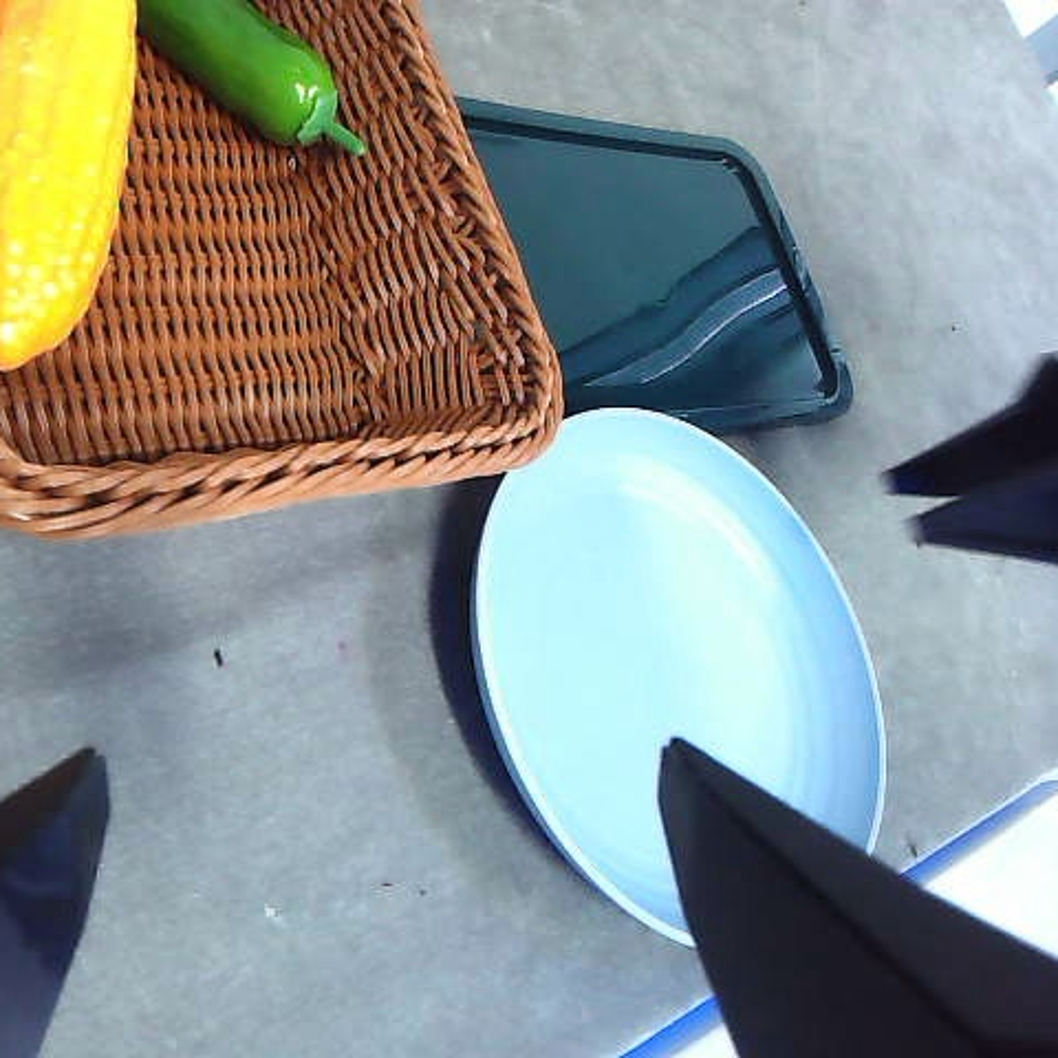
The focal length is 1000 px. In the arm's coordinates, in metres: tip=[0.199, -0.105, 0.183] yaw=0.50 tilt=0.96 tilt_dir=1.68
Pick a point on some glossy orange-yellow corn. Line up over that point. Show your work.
Glossy orange-yellow corn: pixel (34, 164)
Going straight down, the gripper lands at: (74, 933)
Error right in the picture ≈ -0.053 m
Error up in the picture ≈ 0.178 m
Picture right, in the arm's axes = (cos(yaw), sin(yaw)) = (cos(0.50), sin(0.50)) = (0.878, 0.479)
Picture up, in the arm's axes = (-sin(yaw), cos(yaw)) = (-0.479, 0.878)
Move = error right * picture right + error up * picture up = -0.053 * (0.878, 0.479) + 0.178 * (-0.479, 0.878) = (-0.132, 0.131) m
Target = tip + move = (0.199, -0.105) + (-0.132, 0.131) = (0.067, 0.026) m
Length of the move = sqrt((-0.132)^2 + 0.131^2) = 0.186 m
Lined up already (within 0.02 m)? 0.186 >= 0.02, so no
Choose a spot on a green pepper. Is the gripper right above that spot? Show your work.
Green pepper: pixel (250, 60)
Going straight down, the gripper lands at: (74, 933)
Error right in the picture ≈ 0.005 m
Error up in the picture ≈ 0.268 m
Picture right, in the arm's axes = (cos(yaw), sin(yaw)) = (cos(0.50), sin(0.50)) = (0.878, 0.479)
Picture up, in the arm's axes = (-sin(yaw), cos(yaw)) = (-0.479, 0.878)
Move = error right * picture right + error up * picture up = 0.005 * (0.878, 0.479) + 0.268 * (-0.479, 0.878) = (-0.124, 0.238) m
Target = tip + move = (0.199, -0.105) + (-0.124, 0.238) = (0.075, 0.133) m
Length of the move = sqrt((-0.124)^2 + 0.238^2) = 0.268 m
Lined up (within 0.02 m)? 0.268 >= 0.02, so no
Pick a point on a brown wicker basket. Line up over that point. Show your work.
Brown wicker basket: pixel (314, 325)
Going straight down, the gripper lands at: (74, 933)
Error right in the picture ≈ 0.050 m
Error up in the picture ≈ 0.202 m
Picture right, in the arm's axes = (cos(yaw), sin(yaw)) = (cos(0.50), sin(0.50)) = (0.878, 0.479)
Picture up, in the arm's axes = (-sin(yaw), cos(yaw)) = (-0.479, 0.878)
Move = error right * picture right + error up * picture up = 0.050 * (0.878, 0.479) + 0.202 * (-0.479, 0.878) = (-0.053, 0.201) m
Target = tip + move = (0.199, -0.105) + (-0.053, 0.201) = (0.146, 0.096) m
Length of the move = sqrt((-0.053)^2 + 0.201^2) = 0.208 m
Lined up already (within 0.02 m)? 0.208 >= 0.02, so no
